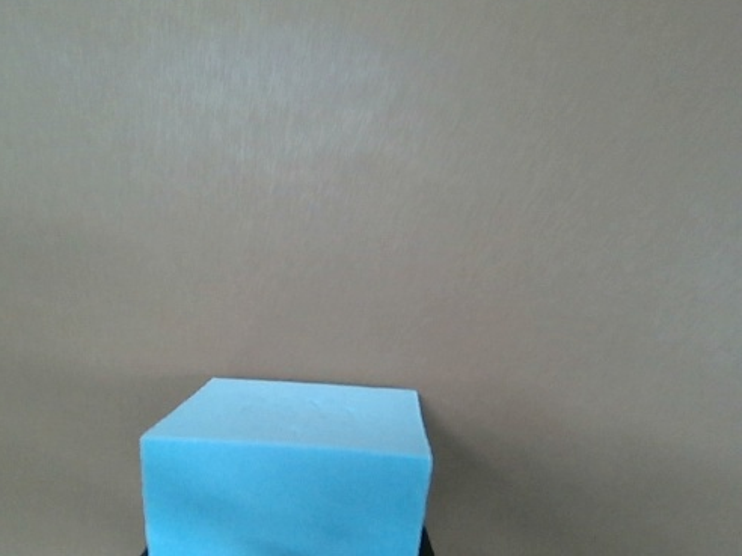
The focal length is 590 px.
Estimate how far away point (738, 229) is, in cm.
16.0
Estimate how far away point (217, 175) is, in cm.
16.8
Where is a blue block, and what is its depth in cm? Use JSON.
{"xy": [287, 488], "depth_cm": 12.1}
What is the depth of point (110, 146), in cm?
16.9
